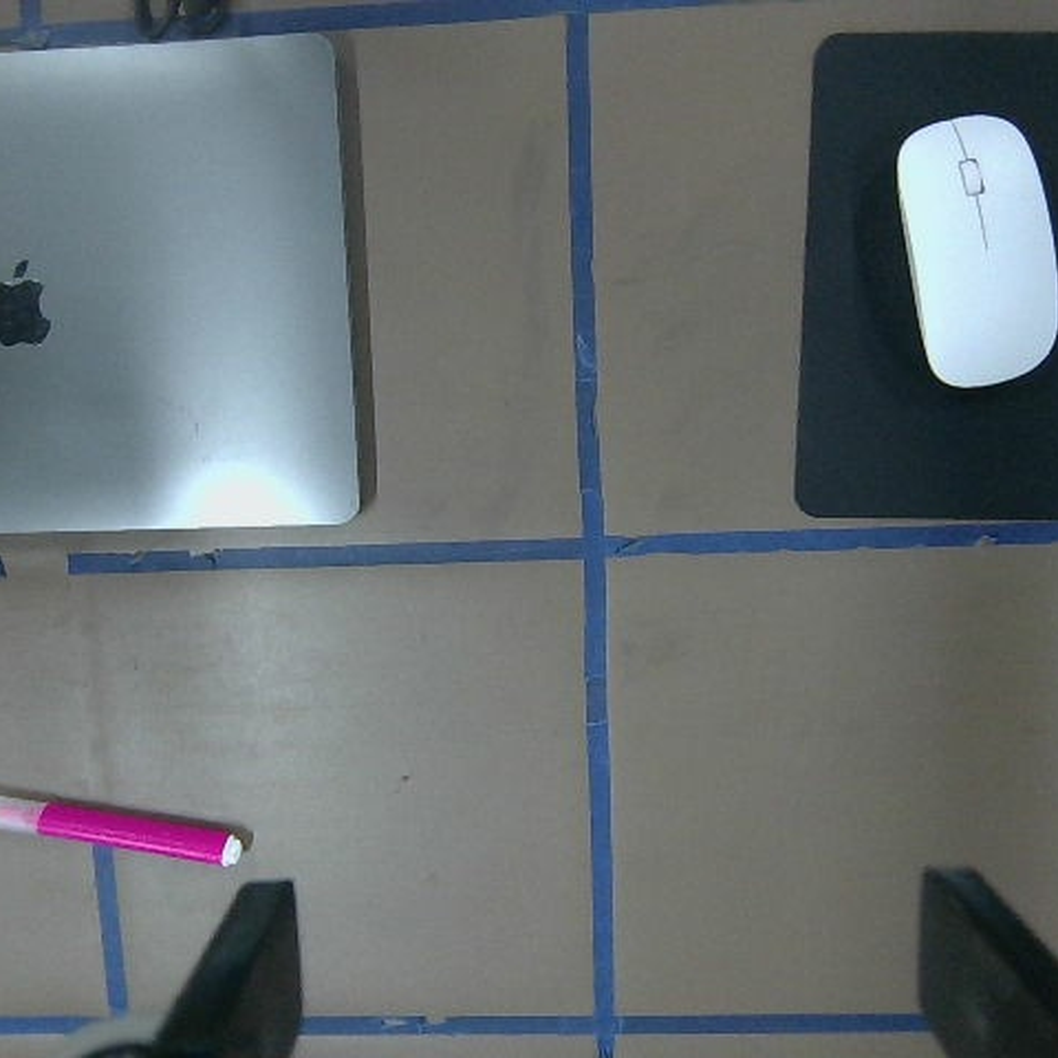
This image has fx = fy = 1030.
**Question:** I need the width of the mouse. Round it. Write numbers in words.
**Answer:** Six centimetres

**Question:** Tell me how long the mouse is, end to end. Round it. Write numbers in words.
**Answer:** Eleven centimetres

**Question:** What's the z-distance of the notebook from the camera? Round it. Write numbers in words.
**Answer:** Forty-six centimetres

